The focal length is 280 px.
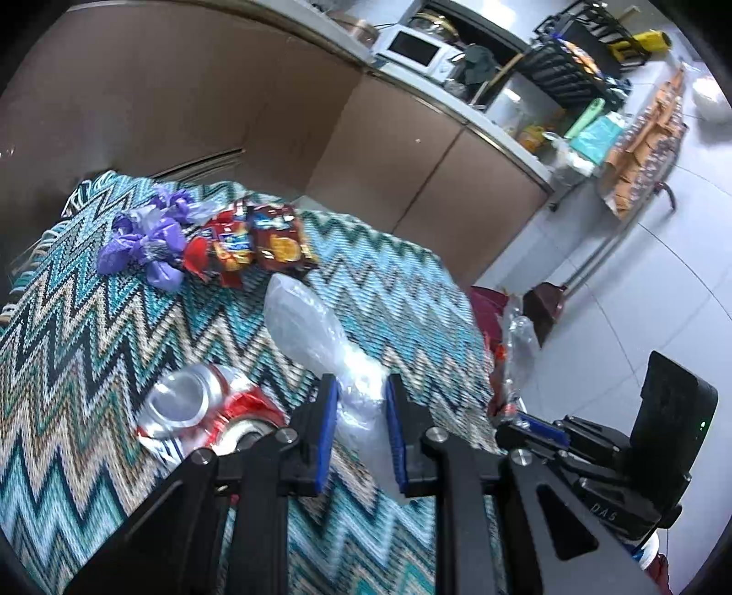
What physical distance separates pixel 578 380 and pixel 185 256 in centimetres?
87.3

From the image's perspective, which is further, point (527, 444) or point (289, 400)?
point (289, 400)

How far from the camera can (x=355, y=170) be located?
43.28 inches

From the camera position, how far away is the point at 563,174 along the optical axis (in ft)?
2.48

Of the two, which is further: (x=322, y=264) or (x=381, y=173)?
(x=381, y=173)

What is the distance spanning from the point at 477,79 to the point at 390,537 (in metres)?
1.62

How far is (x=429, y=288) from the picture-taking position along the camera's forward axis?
417mm

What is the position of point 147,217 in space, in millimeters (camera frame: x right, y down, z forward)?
(-188, -79, 183)

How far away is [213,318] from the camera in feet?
0.72

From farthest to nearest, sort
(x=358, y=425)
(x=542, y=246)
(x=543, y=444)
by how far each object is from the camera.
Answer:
(x=542, y=246) > (x=543, y=444) > (x=358, y=425)

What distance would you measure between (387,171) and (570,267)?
0.83m

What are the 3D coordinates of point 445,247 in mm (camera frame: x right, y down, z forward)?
(375, -270, 1209)

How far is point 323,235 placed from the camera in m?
0.37

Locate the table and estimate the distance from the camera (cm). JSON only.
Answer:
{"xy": [411, 293], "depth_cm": 39.0}

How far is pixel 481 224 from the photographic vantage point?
1.09 metres

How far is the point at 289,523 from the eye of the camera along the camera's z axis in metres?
0.14

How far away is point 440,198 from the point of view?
1.08m

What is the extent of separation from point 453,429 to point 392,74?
1.16m

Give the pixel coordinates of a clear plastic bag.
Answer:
[311, 321]

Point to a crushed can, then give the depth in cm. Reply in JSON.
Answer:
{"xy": [201, 408], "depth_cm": 14.8}
